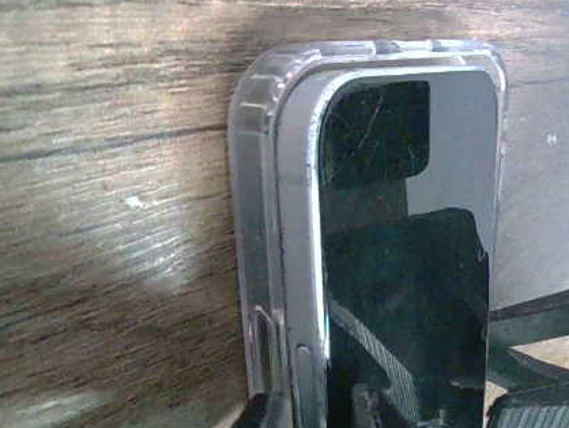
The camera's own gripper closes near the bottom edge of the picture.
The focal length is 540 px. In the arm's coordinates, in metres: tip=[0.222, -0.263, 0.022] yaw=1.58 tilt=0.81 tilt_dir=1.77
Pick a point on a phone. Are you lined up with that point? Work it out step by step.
Phone: pixel (366, 145)
Going straight down, the gripper lands at: (319, 422)
Error right in the image: about 0.009 m
Error up in the image: about 0.049 m
Image right, in the arm's axes = (cos(yaw), sin(yaw)) = (cos(1.58), sin(1.58)) = (-0.009, 1.000)
Image up, in the arm's axes = (-sin(yaw), cos(yaw)) = (-1.000, -0.009)
Move = error right * image right + error up * image up = 0.009 * (-0.009, 1.000) + 0.049 * (-1.000, -0.009) = (-0.049, 0.009) m
Goal = tip + move = (0.222, -0.263) + (-0.049, 0.009) = (0.173, -0.254) m
Distance to move = sqrt((-0.049)^2 + 0.009^2) = 0.050 m
Lined up (within 0.02 m)? 0.050 >= 0.02, so no
